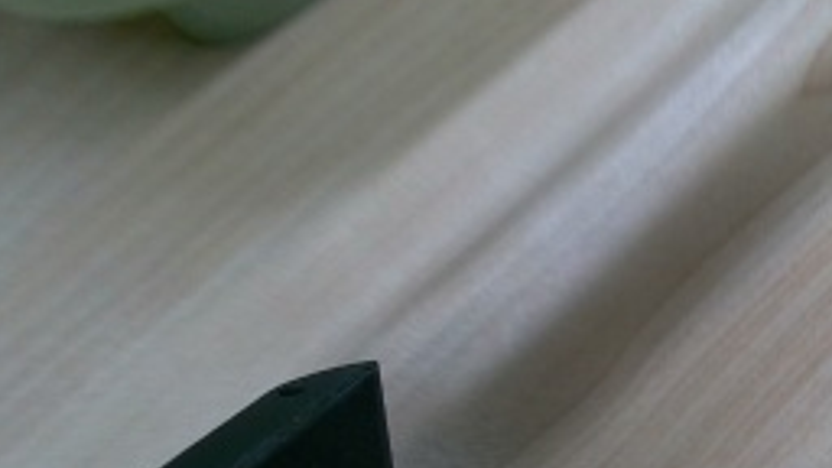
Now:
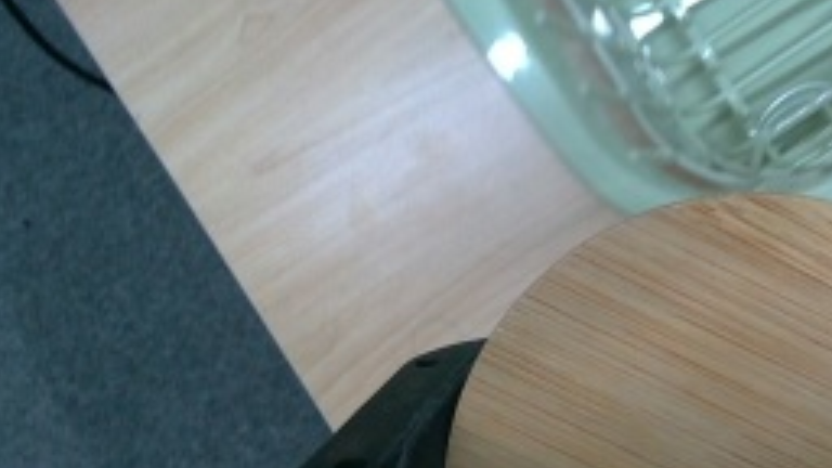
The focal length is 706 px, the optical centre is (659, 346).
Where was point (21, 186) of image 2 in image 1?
out of view
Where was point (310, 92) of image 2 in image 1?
out of view
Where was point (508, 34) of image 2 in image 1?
out of view
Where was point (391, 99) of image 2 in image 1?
out of view
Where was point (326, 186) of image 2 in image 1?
out of view
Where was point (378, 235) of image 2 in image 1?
out of view
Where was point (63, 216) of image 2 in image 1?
out of view
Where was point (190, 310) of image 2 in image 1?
out of view
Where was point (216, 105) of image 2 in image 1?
out of view
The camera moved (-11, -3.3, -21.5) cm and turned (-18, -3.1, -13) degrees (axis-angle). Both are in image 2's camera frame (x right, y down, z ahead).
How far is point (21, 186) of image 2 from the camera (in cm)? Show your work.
Same point in image 1: out of view, so can't triangulate
Depth: about 97.0 cm
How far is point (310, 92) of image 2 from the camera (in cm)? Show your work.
Same point in image 1: out of view, so can't triangulate
Depth: about 34.0 cm
